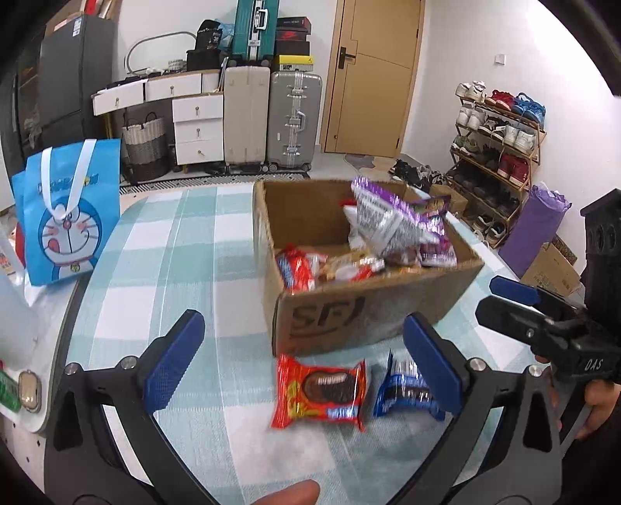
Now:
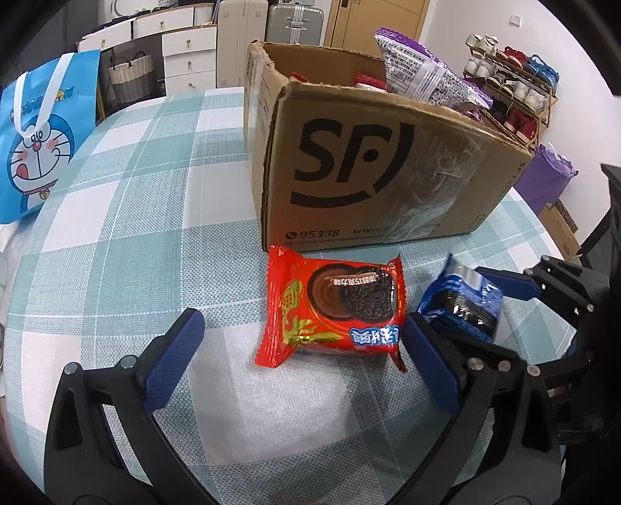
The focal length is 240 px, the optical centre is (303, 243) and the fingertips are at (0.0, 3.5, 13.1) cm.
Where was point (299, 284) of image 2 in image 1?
[296, 383]
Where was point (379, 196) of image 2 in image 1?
[347, 327]
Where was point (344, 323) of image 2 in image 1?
[323, 405]
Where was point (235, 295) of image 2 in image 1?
[256, 385]
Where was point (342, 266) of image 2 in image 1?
[323, 371]
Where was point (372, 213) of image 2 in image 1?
[345, 334]
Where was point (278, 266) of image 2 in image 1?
[284, 369]
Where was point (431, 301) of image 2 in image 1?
[383, 390]
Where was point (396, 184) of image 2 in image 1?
[359, 320]
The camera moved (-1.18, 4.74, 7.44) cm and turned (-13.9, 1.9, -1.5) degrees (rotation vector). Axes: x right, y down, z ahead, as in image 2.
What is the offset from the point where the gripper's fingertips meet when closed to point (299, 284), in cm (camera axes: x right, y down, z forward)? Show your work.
In image 1: (296, 383)
Lens distortion: too large to triangulate
Depth ~ 11.5 cm
Right of the camera = (x - centre x) * depth / focal length = (299 - 303) * 11.5 / 240 = -0.2 cm
Down from the camera = (y - centre y) * depth / focal length = (284 - 243) * 11.5 / 240 = 2.0 cm
Offset = (right, down, depth) - fingertips = (-0.2, 2.0, 11.5) - (0.0, 3.5, 13.1) = (-0.2, -1.5, -1.6) cm
Would closing now pinch that exact spot? no
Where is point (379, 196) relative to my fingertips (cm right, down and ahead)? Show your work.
In image 1: (347, 327)
Lens distortion: too large to triangulate
Depth ~ 12.0 cm
Right of the camera ~ 4.0 cm
Down from the camera ~ -2.5 cm
Offset = (right, down, depth) - fingertips = (4.0, -2.5, 12.0) - (0.0, 3.5, 13.1) = (4.0, -6.0, -1.1) cm
Would closing now pinch that exact spot? no
